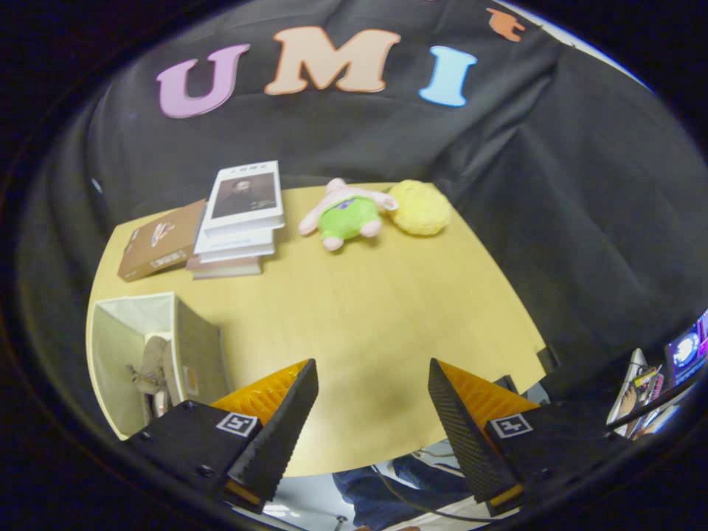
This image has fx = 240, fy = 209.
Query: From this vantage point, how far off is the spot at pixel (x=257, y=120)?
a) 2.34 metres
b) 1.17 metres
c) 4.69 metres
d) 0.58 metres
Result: d) 0.58 metres
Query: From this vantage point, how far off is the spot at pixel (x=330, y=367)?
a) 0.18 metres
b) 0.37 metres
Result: b) 0.37 metres
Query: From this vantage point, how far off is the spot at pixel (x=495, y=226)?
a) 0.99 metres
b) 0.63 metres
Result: a) 0.99 metres
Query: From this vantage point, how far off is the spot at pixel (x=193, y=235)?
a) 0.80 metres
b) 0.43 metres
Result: b) 0.43 metres
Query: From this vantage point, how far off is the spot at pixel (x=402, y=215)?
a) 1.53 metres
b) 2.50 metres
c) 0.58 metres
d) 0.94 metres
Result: c) 0.58 metres
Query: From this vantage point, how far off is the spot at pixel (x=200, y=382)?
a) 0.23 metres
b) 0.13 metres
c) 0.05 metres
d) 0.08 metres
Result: a) 0.23 metres
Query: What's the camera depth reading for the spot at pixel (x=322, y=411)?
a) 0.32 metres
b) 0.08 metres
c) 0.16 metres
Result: a) 0.32 metres
